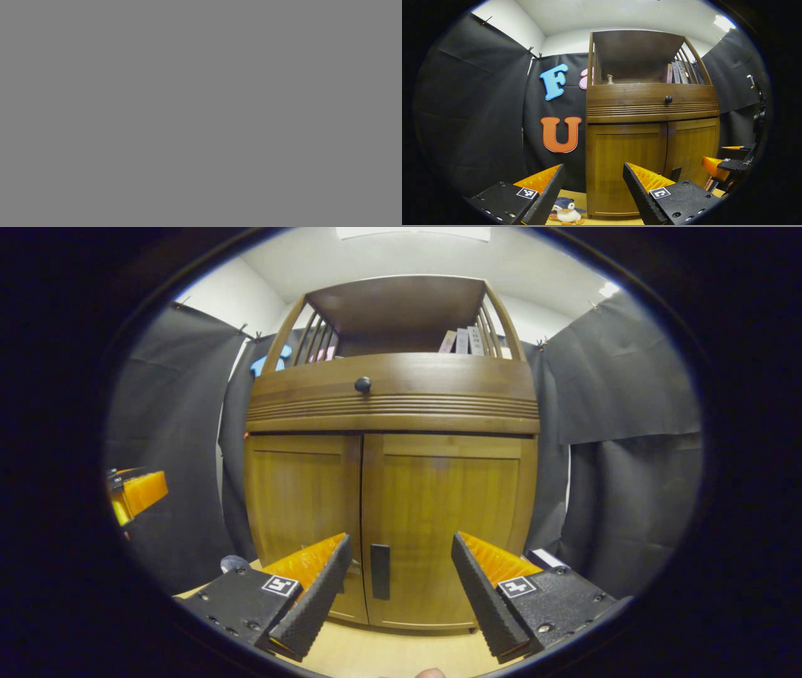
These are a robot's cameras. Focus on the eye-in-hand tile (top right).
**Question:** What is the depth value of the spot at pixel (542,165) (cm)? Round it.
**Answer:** I'd say 69 centimetres.

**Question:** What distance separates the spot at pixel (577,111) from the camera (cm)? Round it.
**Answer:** I'd estimate 78 centimetres.

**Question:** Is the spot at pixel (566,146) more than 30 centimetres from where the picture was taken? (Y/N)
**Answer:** Y

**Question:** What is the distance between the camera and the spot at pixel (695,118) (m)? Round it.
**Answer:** The depth is 0.31 metres.

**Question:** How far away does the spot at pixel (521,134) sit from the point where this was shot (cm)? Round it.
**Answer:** 68 centimetres from the camera.

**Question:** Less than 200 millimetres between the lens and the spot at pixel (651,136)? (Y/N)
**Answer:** N

